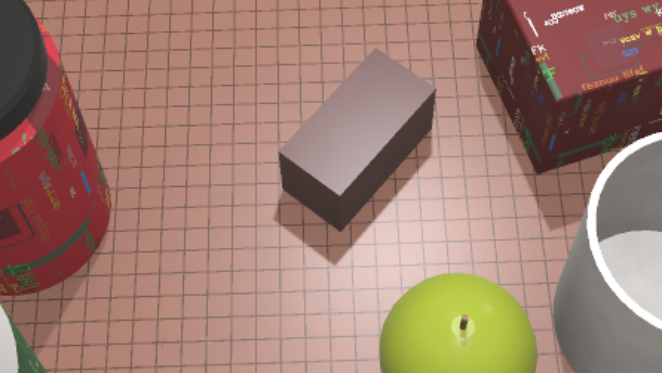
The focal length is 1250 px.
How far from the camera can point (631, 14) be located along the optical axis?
51.7 cm

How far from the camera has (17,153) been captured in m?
0.438

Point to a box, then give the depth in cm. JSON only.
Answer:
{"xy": [634, 31], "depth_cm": 51.3}

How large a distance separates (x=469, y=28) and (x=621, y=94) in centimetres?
10.3

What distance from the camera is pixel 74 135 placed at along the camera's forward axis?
0.476 metres

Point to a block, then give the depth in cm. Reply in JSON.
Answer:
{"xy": [356, 138], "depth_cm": 52.7}

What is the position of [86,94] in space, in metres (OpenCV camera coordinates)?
(-0.114, -0.043, 0.581)

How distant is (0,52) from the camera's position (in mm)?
432

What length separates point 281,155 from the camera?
1.726 ft

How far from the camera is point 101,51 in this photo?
591 millimetres

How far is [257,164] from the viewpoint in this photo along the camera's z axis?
563 mm

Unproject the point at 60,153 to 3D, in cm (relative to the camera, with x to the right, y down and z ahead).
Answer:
(-10.1, -1.2, 46.5)

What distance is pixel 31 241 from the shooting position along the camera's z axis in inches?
19.36
